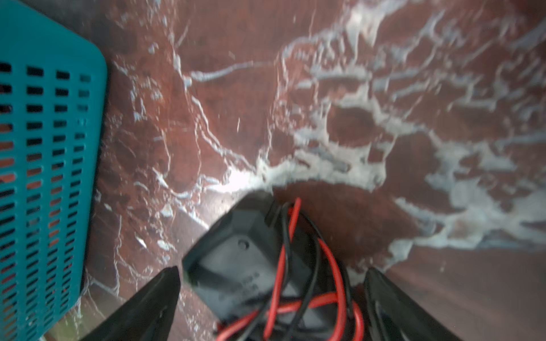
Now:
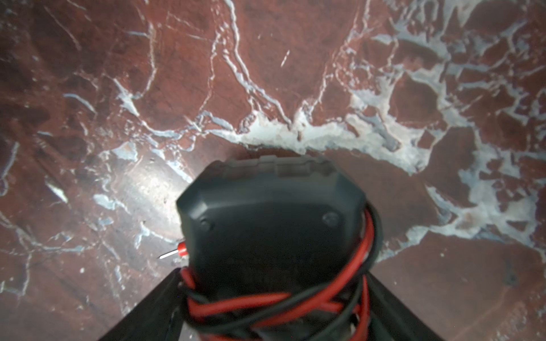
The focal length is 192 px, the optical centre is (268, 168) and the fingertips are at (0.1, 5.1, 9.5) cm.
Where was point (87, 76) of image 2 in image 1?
[141, 169]
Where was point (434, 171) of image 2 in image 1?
[396, 182]
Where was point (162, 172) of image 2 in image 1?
[187, 221]
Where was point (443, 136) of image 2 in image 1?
[393, 147]
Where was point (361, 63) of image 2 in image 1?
[293, 108]
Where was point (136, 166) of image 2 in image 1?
[173, 219]
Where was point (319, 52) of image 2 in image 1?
[259, 112]
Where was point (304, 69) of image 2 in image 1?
[253, 127]
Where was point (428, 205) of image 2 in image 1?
[402, 217]
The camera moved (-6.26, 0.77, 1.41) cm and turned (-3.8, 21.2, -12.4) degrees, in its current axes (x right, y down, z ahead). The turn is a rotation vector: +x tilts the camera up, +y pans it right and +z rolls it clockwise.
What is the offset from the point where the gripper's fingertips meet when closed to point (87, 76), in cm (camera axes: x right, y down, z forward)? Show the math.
Same point in image 1: (141, 169)
Lens distortion: small
Without the rotation = (141, 169) rotated by (3.8, -21.2, 12.4) degrees = (2, 104)
Disparity in x = 2 - 87 = -85 px
Pixels from centre = 2 - 268 = -266 px
Depth = (focal length * move right - pixels from centre * move ahead) / disparity = (192 * (-6.26) - (-266) * 1.41) / (-85) = (-1201.92 - (-375.06)) / (-85) = -826.86 / (-85) = 9.7 cm
Right of the camera ~ -9.2 cm
Down from the camera ~ -4.4 cm
Offset = (right, down, depth) - fingertips = (-9.2, -4.4, 9.7) - (0.1, 5.1, 9.5) = (-9.3, -9.5, 0.2) cm
Would closing now pinch that exact spot? no
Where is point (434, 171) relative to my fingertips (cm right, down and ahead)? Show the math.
Same point in image 1: (396, 182)
Lens distortion: small
Without the rotation = (396, 182) rotated by (3.8, -21.2, 12.4) degrees = (307, 184)
Disparity in x = 307 - 434 = -127 px
Pixels from centre = 307 - 268 = 39 px
Depth = (focal length * move right - pixels from centre * move ahead) / disparity = (192 * (-6.26) - 39 * 1.41) / (-127) = (-1201.92 - 54.99) / (-127) = -1256.91 / (-127) = 9.9 cm
Right of the camera = (x - centre x) * depth / focal length = (434 - 268) * 9.9 / 192 = 8.6 cm
Down from the camera = (y - centre y) * depth / focal length = (171 - 168) * 9.9 / 192 = 0.2 cm
Offset = (right, down, depth) - fingertips = (8.6, 0.2, 9.9) - (0.1, 5.1, 9.5) = (8.5, -4.9, 0.4) cm
Would closing now pinch that exact spot? no
